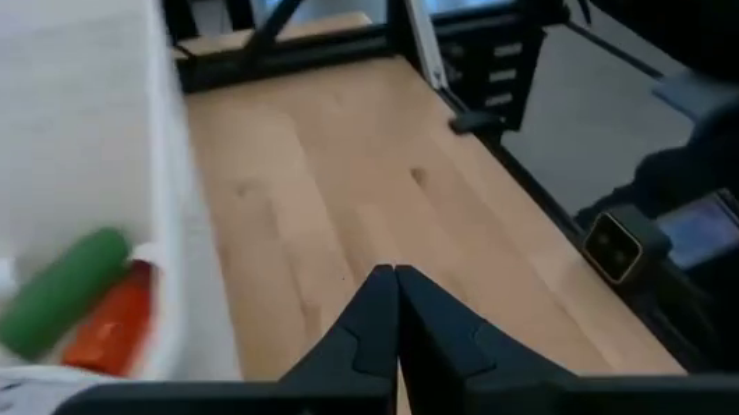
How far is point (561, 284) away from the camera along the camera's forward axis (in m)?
0.37

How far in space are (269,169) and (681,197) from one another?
0.44m

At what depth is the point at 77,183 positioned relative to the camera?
31.9cm

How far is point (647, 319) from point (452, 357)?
0.34 m

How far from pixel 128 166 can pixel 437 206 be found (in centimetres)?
27.4

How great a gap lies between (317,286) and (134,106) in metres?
0.20

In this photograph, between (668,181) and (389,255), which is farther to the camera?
(668,181)

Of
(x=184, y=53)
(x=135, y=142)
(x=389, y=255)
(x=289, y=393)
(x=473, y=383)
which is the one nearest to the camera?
(x=289, y=393)

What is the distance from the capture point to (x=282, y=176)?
48.6 cm

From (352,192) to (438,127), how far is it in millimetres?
159

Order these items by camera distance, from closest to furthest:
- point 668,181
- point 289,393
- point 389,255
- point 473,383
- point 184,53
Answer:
1. point 289,393
2. point 473,383
3. point 389,255
4. point 668,181
5. point 184,53

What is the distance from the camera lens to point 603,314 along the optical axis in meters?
0.35

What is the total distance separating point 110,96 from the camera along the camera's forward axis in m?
0.30

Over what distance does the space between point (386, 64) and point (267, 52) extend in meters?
0.18

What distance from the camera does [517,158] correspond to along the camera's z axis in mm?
506

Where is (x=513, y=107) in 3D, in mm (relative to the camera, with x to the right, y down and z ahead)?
(257, -178, 816)

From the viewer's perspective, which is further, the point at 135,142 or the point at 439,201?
the point at 439,201

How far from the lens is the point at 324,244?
1.346ft

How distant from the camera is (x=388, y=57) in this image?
705 millimetres

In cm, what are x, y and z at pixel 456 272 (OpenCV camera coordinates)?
(7.3, 5.4, 38.4)

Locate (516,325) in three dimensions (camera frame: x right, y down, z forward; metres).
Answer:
(0.110, 0.088, 0.345)

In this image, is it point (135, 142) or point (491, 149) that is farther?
point (491, 149)

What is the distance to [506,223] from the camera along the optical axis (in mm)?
427
